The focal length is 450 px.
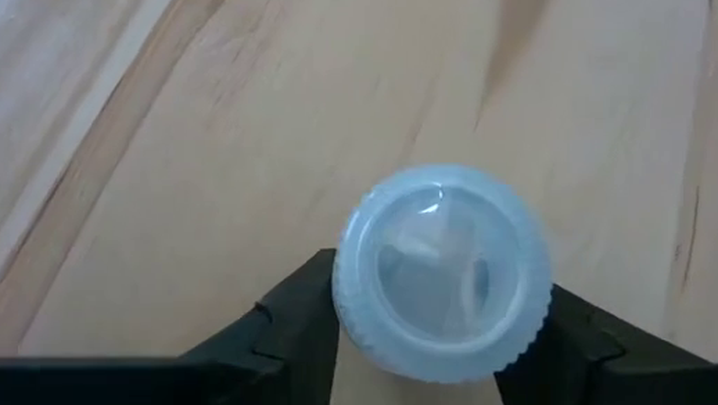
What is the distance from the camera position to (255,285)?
125 mm

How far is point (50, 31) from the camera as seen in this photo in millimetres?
136

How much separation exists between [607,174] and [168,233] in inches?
5.48

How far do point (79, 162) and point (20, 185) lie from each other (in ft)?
0.05

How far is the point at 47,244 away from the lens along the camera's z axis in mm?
121

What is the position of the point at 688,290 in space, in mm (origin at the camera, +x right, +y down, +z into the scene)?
(106, 28, 140)

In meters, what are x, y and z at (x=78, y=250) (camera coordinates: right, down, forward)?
(-0.074, 0.013, 0.121)

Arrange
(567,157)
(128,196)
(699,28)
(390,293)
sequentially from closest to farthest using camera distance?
(390,293) < (128,196) < (567,157) < (699,28)

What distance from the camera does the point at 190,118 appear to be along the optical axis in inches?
5.30

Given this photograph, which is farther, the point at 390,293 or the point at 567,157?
the point at 567,157

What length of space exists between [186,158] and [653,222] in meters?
0.15

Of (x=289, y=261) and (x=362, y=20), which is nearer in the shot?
(x=289, y=261)

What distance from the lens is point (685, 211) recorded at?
148 mm

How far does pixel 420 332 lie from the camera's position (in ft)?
0.25

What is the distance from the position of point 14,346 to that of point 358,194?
95 millimetres

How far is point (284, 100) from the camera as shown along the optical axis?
0.14 m

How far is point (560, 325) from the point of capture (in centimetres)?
6.8

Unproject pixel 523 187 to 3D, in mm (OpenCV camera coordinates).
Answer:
(53, -5, 142)

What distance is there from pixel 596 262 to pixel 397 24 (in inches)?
4.03

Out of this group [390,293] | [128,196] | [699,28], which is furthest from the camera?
[699,28]

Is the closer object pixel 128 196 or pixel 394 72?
pixel 128 196

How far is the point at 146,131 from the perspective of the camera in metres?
0.13

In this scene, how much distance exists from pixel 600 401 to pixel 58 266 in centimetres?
12.7
